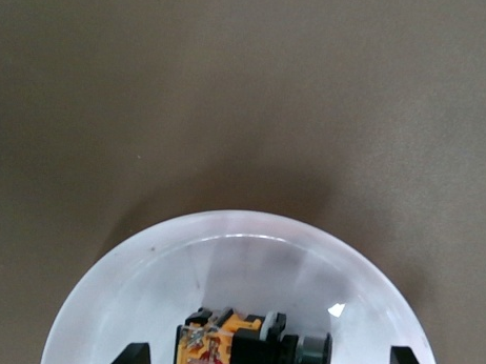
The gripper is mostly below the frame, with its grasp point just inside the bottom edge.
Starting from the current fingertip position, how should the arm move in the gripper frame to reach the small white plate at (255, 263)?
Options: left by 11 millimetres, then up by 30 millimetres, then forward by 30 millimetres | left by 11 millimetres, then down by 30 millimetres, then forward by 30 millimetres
left by 11 millimetres, then up by 30 millimetres, then forward by 30 millimetres
